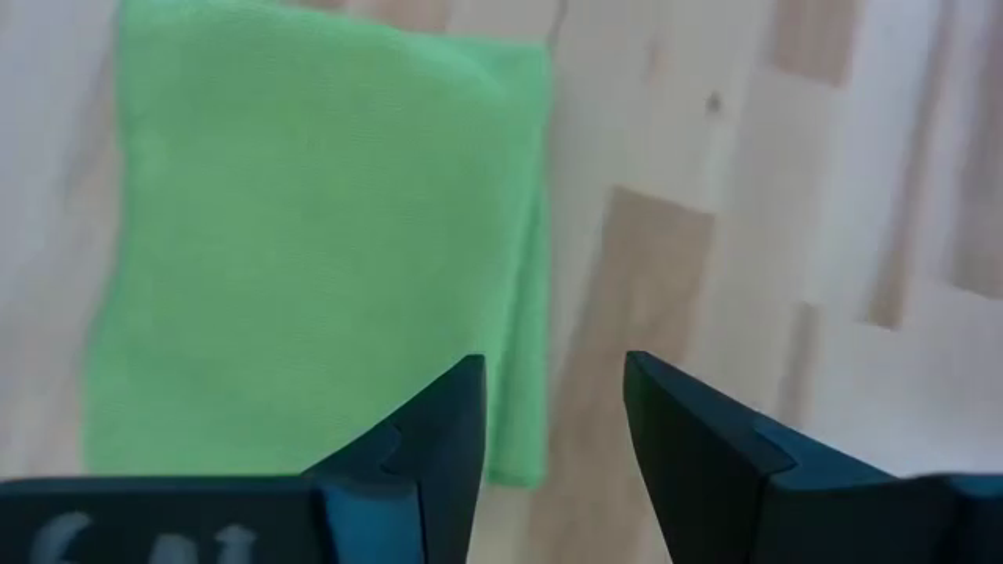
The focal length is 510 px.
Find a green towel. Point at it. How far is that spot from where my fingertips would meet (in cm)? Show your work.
Where the fingertips would meet: at (553, 376), depth ≈ 11.0 cm
Green towel: at (336, 248), depth ≈ 19.1 cm
Forward = object depth − fingertip depth = 19.1 − 11.0 = 8.1 cm
Right of the fingertips ≈ -7.4 cm
Down from the fingertips ≈ -3.4 cm
Total distance = √(forward² + right² + down²) = √(8.1² + (-7.4)² + (-3.4)²) = 11.5 cm
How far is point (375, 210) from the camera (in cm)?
19.2
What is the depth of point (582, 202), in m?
0.212
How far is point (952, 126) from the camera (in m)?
0.226
